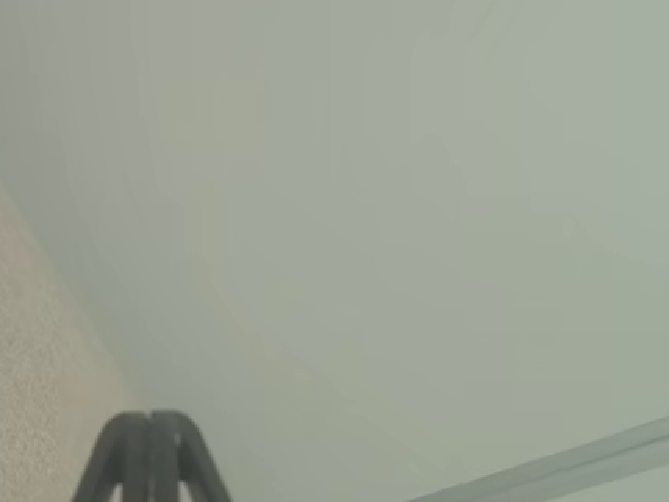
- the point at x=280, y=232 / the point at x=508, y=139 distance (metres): 0.226
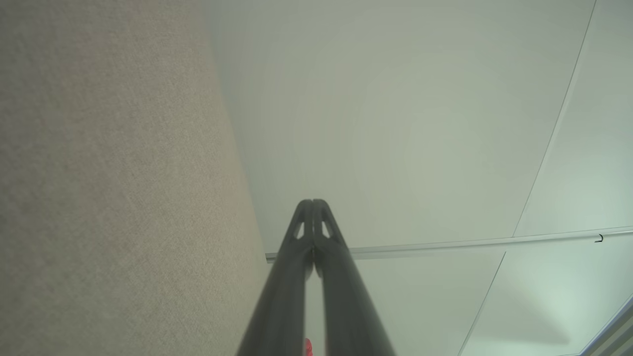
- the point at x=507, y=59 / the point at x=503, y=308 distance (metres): 1.037
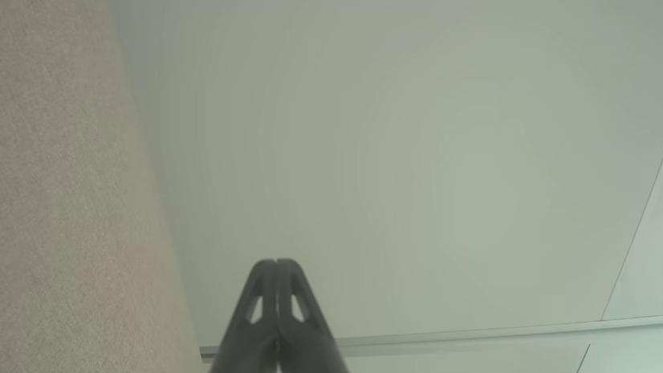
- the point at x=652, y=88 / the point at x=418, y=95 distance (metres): 0.368
